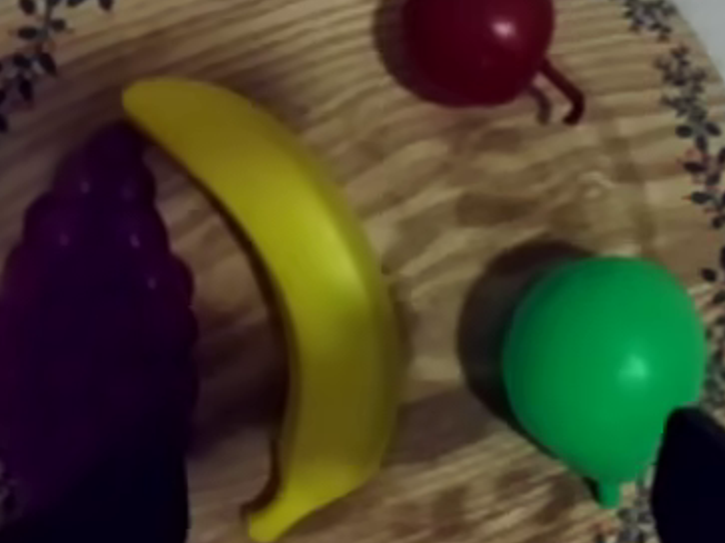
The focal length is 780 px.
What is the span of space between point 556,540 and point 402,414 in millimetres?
80

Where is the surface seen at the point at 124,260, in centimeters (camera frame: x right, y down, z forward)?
(-6.8, -0.3, 21.3)

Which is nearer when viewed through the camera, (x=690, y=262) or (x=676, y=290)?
(x=676, y=290)

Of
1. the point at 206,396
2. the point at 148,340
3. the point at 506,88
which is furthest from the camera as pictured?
the point at 206,396

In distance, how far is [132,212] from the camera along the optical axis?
0.220 meters

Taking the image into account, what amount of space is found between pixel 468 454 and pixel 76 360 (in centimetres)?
14.6

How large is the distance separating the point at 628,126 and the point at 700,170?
0.115 feet

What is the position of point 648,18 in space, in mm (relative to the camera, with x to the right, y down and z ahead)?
(109, -99, 272)

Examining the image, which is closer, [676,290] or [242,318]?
[676,290]

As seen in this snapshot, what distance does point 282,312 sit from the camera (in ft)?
0.780

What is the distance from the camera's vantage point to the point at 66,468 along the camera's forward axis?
0.202 meters

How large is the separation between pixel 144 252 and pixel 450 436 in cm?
13.0

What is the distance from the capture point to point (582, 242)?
28.0 centimetres

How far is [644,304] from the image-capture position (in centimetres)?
22.3

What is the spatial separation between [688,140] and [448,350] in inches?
4.89

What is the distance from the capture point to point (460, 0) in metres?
0.225

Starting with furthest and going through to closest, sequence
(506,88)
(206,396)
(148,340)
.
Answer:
1. (206,396)
2. (506,88)
3. (148,340)

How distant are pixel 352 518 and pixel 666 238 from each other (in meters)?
0.159

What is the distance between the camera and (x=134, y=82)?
24.6 cm

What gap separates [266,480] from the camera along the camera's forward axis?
264 mm

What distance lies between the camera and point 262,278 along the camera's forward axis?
10.30 inches

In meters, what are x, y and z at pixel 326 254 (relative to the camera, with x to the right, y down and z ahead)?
(-0.010, -0.005, 0.224)

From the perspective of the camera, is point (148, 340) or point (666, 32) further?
point (666, 32)
